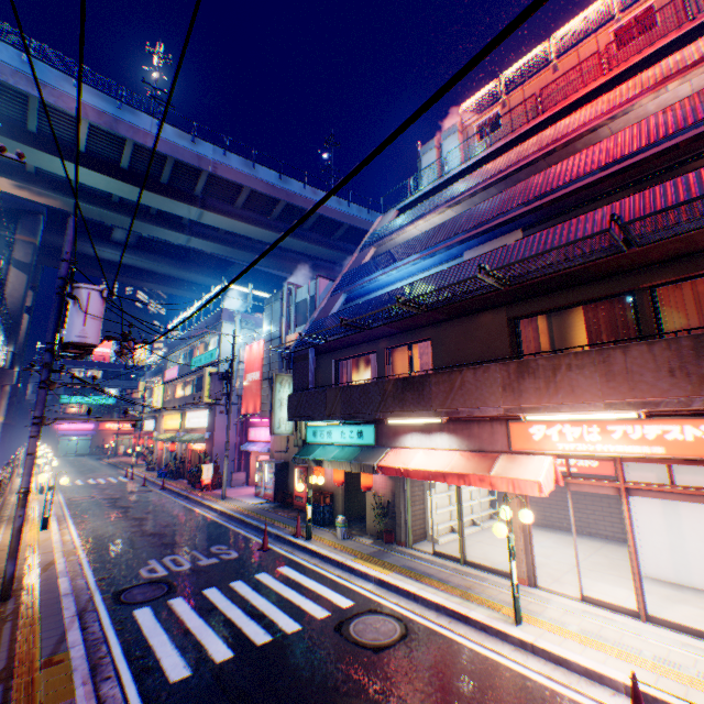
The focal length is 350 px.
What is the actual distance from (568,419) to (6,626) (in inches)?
499

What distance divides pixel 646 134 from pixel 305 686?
14148mm

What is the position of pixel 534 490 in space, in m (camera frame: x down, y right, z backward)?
(3.08, 4.06, -7.85)

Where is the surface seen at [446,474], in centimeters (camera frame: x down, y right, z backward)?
(333, 255, -955)

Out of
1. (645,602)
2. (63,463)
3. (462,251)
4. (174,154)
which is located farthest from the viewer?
(63,463)

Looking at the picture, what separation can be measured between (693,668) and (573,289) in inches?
289

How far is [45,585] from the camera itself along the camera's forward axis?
8984 mm

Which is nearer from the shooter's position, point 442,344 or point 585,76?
point 442,344

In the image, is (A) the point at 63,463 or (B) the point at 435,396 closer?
(B) the point at 435,396

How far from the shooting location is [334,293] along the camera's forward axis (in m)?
17.7

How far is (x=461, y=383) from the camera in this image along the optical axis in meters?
9.21

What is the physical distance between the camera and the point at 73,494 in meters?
23.0

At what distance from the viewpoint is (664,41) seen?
12.1 metres

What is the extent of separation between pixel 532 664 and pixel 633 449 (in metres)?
4.45

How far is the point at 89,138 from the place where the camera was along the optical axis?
25.6 metres

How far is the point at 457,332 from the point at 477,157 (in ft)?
36.8

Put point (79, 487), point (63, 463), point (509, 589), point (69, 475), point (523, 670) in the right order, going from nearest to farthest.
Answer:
point (523, 670) < point (509, 589) < point (79, 487) < point (69, 475) < point (63, 463)

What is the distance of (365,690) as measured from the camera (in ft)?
18.4

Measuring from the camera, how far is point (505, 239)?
40.0ft

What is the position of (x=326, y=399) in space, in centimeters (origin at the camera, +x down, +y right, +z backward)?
(184, -99, -1352)

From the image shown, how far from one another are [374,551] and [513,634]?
5.23m

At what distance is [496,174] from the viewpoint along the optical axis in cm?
1403
